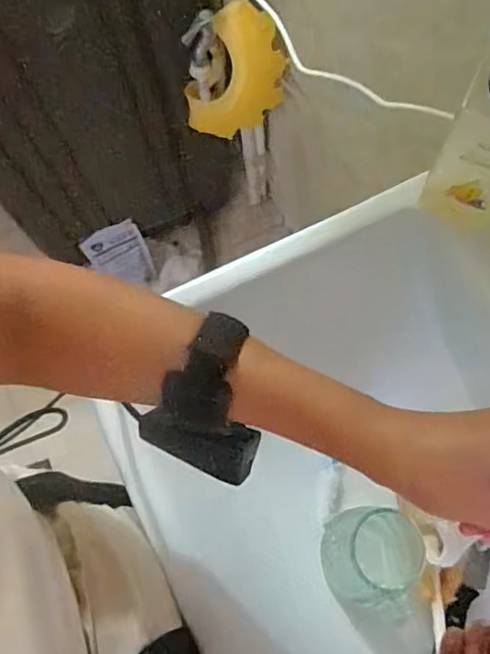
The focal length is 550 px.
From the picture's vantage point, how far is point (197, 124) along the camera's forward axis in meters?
1.041

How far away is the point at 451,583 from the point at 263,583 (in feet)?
0.582

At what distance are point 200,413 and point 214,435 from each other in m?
0.020

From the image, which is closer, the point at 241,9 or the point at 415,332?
the point at 415,332

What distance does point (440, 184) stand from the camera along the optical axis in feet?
1.484

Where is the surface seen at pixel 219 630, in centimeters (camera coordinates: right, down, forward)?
(-1.7, 21.7, 39.6)

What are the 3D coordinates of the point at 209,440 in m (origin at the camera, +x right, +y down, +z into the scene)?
(-0.020, 0.066, 0.325)

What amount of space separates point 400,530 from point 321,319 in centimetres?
22.1

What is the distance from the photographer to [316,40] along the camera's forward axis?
792 mm

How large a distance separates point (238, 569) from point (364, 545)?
125mm

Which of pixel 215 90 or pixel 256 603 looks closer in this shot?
pixel 256 603

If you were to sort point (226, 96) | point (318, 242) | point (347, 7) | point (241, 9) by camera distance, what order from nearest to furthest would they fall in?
point (318, 242) → point (347, 7) → point (241, 9) → point (226, 96)

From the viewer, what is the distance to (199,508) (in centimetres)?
54.2

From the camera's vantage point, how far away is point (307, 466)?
548 millimetres

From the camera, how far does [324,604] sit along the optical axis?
49.1 cm

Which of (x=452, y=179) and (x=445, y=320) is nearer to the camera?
(x=452, y=179)

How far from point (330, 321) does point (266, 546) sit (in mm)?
227

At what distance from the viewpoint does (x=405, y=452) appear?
0.270m

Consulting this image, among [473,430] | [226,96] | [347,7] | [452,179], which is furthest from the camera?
[226,96]

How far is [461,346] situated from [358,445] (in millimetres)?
270

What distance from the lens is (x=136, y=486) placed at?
0.527m

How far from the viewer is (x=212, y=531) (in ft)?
1.752

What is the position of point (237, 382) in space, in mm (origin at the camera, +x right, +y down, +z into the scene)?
(-3, 29, 290)
